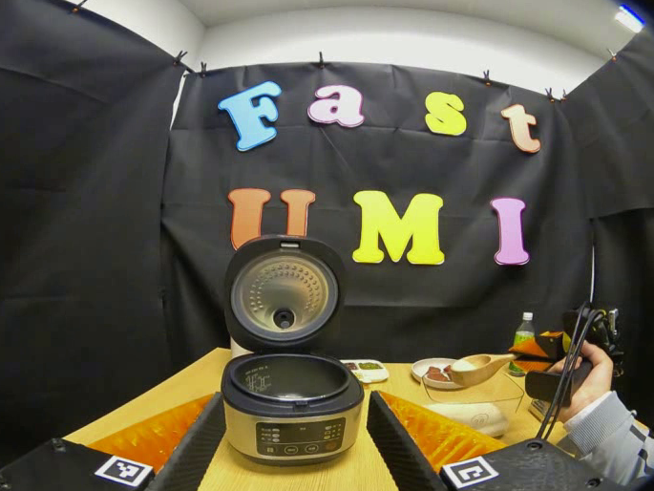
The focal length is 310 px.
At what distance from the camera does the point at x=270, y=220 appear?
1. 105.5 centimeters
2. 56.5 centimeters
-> 1
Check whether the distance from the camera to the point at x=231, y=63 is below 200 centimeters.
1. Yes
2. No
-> 1
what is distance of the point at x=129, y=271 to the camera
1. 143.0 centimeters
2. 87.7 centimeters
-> 2
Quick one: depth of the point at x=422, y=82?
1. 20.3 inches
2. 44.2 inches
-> 2
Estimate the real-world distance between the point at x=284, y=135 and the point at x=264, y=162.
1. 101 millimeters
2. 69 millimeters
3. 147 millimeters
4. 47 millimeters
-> 3
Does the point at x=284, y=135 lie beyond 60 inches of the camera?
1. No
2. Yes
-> 1
